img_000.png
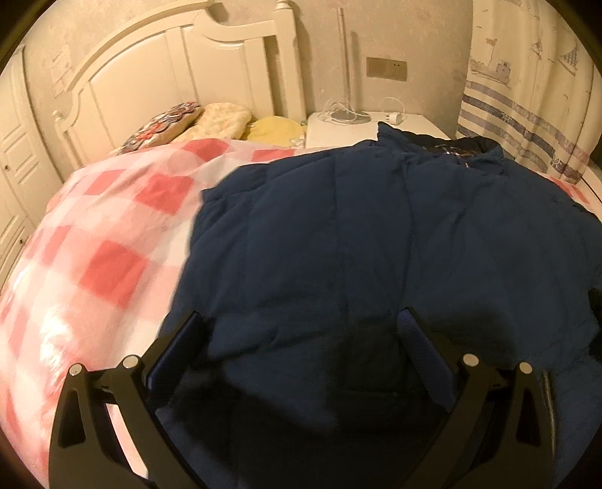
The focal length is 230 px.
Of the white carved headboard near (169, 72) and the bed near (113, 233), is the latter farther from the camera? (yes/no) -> No.
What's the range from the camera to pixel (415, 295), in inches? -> 4
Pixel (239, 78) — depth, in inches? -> 26
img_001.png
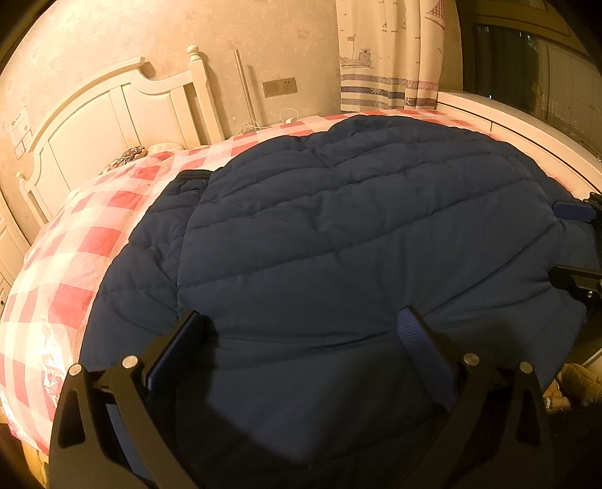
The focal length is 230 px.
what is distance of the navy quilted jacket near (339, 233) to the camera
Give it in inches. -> 5
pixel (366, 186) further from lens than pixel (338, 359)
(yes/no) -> Yes.
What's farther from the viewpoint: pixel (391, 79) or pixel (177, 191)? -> pixel (391, 79)
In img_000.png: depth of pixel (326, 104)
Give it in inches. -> 30
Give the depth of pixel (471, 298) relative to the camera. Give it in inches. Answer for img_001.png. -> 4
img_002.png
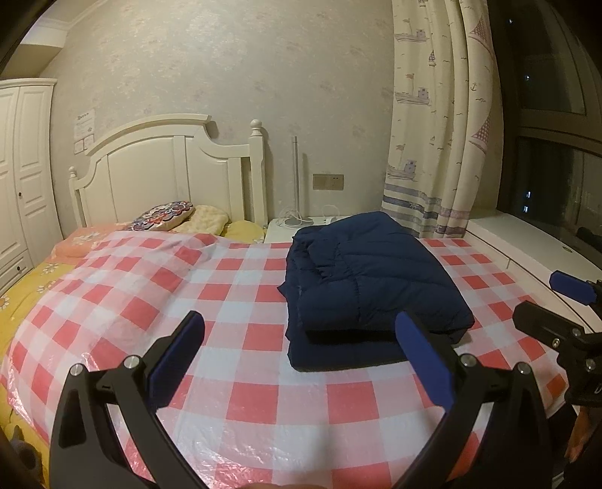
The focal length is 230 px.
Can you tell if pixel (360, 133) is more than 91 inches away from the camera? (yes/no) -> No.
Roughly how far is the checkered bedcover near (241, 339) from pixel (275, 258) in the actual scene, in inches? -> 10
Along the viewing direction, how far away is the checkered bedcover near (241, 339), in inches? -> 12
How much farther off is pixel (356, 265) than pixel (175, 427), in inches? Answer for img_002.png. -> 5
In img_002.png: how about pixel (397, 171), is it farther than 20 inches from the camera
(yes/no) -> Yes.
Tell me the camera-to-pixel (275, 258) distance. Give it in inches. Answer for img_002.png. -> 21
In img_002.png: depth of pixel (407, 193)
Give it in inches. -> 35
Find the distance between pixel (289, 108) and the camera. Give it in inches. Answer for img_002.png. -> 39
